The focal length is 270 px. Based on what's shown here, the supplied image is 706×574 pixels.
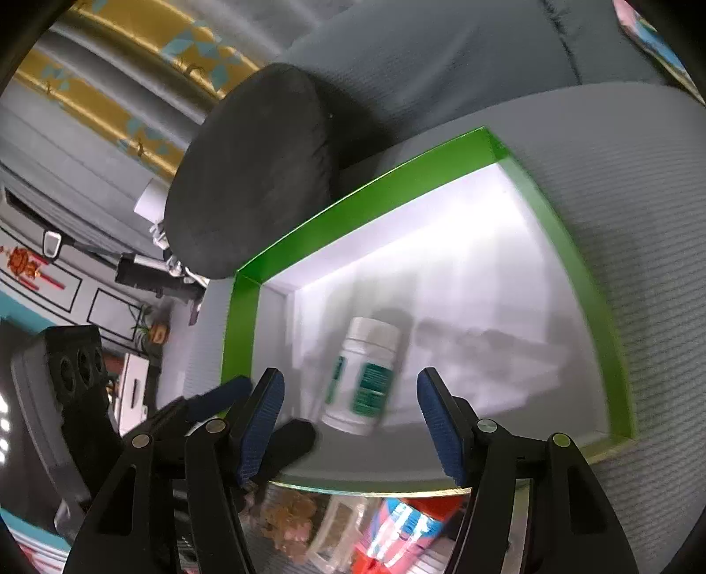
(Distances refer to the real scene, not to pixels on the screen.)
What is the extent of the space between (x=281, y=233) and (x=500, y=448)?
0.751ft

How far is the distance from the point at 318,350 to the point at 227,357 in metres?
0.082

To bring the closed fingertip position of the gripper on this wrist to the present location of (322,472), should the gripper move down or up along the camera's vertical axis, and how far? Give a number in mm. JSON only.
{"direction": "down", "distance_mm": 96}

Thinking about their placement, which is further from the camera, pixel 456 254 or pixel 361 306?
pixel 361 306

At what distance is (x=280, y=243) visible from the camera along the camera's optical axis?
23.1cm

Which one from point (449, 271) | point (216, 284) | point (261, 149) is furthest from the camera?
point (216, 284)

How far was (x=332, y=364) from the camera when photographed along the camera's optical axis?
0.220m

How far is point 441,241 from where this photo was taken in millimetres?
200

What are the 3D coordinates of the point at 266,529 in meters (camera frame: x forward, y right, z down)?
(0.160, -0.070, 0.190)

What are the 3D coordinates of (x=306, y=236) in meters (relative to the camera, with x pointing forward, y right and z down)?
(0.226, -0.038, -0.056)

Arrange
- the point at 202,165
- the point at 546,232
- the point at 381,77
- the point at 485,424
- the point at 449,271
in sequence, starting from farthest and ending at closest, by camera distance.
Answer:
the point at 202,165
the point at 381,77
the point at 449,271
the point at 546,232
the point at 485,424

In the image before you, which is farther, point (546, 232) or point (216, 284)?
point (216, 284)

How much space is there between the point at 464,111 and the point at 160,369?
7.667 ft

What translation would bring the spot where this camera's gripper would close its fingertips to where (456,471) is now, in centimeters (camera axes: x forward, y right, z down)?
(-6.2, 3.1, 1.5)

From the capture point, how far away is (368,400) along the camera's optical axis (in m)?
0.165

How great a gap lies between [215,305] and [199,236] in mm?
145

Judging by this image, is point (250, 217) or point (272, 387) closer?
point (272, 387)

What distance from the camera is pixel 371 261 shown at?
237mm

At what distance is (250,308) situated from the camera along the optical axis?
253 mm

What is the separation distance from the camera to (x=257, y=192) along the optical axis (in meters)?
0.234

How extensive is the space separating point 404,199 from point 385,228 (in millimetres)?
31

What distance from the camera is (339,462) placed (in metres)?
0.178

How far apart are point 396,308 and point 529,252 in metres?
0.106

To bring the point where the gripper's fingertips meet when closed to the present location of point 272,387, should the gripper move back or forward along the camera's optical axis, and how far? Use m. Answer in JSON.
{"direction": "back", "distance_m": 0.030}

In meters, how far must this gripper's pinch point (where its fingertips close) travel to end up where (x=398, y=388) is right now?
0.061

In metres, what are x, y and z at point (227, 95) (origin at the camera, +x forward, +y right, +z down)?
(0.258, -0.164, -0.275)

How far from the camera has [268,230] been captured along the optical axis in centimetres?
24.5
